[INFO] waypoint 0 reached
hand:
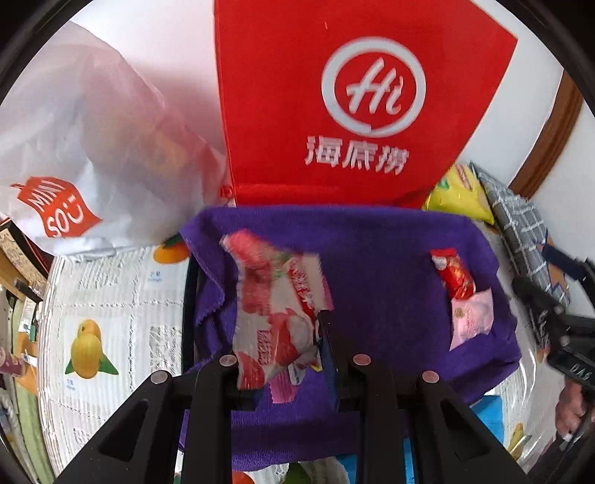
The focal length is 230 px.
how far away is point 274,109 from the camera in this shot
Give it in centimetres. 13.9 cm
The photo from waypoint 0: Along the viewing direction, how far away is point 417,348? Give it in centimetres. 18.0 cm
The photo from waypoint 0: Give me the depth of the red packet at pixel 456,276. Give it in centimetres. 19.9 cm
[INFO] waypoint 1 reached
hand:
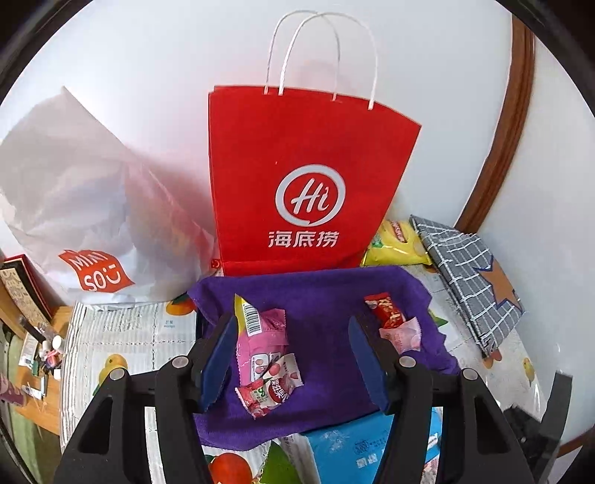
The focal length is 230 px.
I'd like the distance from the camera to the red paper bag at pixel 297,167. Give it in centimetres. 22.6 cm
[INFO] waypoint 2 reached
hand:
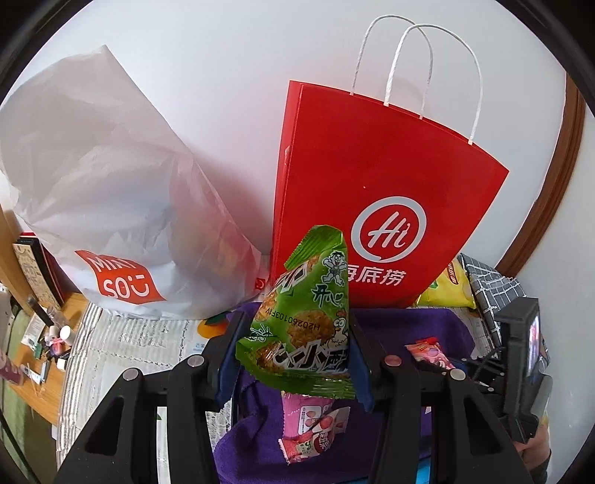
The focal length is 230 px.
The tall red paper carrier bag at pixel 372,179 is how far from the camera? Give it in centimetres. 17.5 cm
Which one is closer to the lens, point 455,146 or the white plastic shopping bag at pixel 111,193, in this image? the white plastic shopping bag at pixel 111,193
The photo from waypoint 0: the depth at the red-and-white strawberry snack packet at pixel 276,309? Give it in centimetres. 10.3 cm
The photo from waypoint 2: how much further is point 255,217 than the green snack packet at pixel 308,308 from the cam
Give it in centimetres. 24.2 cm
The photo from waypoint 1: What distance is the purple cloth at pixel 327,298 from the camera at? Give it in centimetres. 34.2 cm
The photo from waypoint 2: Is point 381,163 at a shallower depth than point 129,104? no
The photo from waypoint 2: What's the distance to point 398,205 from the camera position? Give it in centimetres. 19.3 cm
